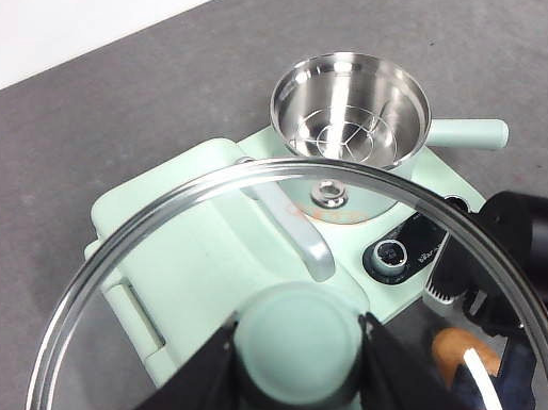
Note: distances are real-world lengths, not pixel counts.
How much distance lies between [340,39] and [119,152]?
14.40 inches

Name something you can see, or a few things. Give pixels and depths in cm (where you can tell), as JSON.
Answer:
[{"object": "steamer", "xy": [350, 110], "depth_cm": 53.3}, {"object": "glass lid", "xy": [143, 313]}, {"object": "griddle", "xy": [179, 216]}]

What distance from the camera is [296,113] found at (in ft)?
1.669

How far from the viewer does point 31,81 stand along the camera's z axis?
70.4 centimetres

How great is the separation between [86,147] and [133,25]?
0.231 metres

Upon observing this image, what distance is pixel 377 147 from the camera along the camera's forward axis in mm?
510

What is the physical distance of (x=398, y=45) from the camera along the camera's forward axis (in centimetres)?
72.9

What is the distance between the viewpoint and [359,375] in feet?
0.358

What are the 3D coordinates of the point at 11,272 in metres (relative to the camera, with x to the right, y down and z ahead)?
(-0.284, 0.073, 0.541)

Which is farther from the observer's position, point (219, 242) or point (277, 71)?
point (277, 71)

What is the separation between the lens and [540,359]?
5.76 inches

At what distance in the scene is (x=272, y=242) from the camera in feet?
1.479

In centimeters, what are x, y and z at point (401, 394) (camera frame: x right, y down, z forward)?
(2.2, 3.3, 8.2)

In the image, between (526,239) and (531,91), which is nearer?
(526,239)

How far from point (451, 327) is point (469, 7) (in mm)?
552

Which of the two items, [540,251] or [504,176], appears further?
[504,176]

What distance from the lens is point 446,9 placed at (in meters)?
0.775

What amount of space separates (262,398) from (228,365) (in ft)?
0.039
